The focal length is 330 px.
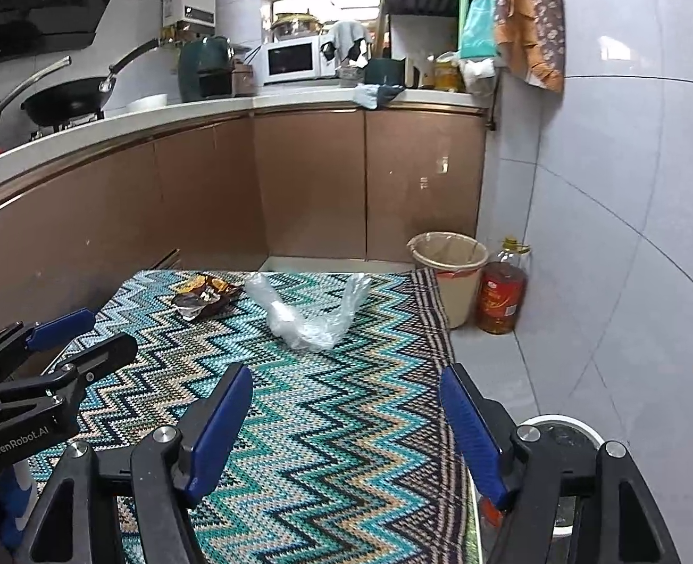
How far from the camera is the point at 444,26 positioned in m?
1.267

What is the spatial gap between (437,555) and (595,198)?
2.505 ft

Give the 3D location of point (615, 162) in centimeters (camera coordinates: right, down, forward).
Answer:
(56.8, -25.5, 48.3)

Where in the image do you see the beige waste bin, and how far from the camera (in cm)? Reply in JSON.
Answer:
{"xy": [450, 275], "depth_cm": 100.6}

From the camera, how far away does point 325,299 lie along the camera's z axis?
0.510 m

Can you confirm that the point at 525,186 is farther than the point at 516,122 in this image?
Yes

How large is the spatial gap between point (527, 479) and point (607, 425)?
0.684 meters

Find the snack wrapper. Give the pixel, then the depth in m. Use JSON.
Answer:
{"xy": [205, 299], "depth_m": 0.461}

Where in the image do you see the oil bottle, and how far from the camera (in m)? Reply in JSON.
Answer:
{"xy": [503, 291], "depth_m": 1.034}

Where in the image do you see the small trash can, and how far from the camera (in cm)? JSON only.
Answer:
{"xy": [564, 432], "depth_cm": 48.8}

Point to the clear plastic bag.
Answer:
(316, 321)

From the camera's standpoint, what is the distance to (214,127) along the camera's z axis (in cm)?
92.0

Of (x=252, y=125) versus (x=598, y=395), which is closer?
(x=598, y=395)

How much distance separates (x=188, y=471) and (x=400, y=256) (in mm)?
1370

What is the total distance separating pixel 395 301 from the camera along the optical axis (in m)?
0.495

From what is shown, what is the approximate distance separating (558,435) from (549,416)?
0.054 m

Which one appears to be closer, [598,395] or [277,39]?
[598,395]

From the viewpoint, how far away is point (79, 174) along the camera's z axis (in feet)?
1.495

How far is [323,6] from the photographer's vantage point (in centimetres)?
138.1

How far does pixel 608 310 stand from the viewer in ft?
1.745

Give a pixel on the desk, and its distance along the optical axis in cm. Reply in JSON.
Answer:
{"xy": [325, 472], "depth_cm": 27.0}

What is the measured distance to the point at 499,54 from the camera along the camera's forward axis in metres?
0.704

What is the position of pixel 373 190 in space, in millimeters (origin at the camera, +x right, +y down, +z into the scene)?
(105, -362, 1262)
